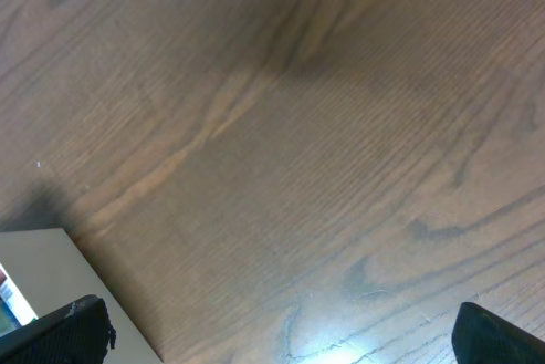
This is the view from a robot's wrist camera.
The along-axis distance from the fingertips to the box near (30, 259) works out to 0.20 m.
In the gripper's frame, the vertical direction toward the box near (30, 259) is down.
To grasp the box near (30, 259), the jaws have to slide left.
